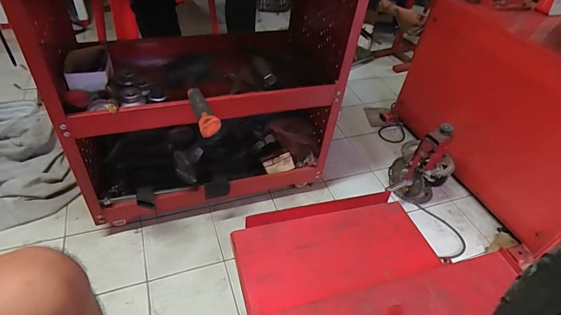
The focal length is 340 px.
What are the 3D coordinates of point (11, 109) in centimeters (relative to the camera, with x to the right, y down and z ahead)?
(-90.5, -16.2, 115.3)

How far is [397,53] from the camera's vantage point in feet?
6.802

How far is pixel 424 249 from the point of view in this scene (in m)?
0.639

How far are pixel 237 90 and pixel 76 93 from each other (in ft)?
1.244

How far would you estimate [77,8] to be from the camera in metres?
1.869

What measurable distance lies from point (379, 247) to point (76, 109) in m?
0.671

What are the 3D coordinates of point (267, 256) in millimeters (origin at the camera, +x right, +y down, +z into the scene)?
(-23, 175, 607)

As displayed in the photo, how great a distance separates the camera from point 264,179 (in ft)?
3.450

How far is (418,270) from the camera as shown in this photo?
60.5 cm

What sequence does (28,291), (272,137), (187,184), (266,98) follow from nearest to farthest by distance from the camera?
(28,291)
(266,98)
(187,184)
(272,137)

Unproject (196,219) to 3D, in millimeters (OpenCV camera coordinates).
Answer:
(-255, 187, 1038)

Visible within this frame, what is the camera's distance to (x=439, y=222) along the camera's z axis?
1119mm

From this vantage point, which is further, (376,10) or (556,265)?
(376,10)

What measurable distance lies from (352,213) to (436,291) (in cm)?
20.4

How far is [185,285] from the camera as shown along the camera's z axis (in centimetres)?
87.6

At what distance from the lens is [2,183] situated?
0.974 meters

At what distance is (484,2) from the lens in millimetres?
1166

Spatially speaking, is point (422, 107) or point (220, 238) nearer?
point (220, 238)

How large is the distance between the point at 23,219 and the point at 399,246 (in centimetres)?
100.4

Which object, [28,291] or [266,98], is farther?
[266,98]

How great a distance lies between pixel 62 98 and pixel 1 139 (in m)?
0.590

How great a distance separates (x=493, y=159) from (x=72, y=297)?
4.126 feet

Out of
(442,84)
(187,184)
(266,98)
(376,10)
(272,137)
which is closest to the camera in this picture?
(266,98)
